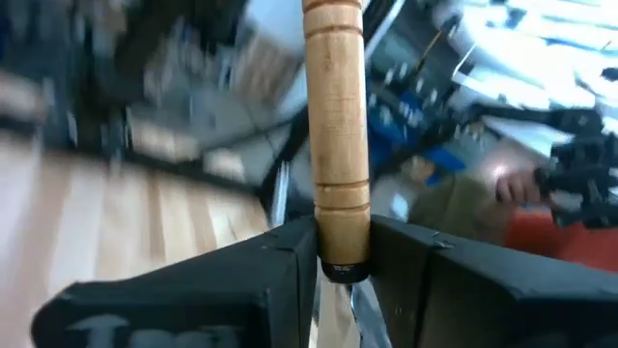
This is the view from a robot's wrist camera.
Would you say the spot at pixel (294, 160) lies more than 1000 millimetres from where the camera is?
no
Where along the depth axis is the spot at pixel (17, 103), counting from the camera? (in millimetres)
538 millimetres
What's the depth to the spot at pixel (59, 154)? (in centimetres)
51.6 centimetres
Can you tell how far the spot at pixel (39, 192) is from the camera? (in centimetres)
43.5 centimetres
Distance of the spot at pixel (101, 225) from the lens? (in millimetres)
449 millimetres
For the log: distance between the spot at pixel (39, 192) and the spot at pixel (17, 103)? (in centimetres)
22.1 centimetres
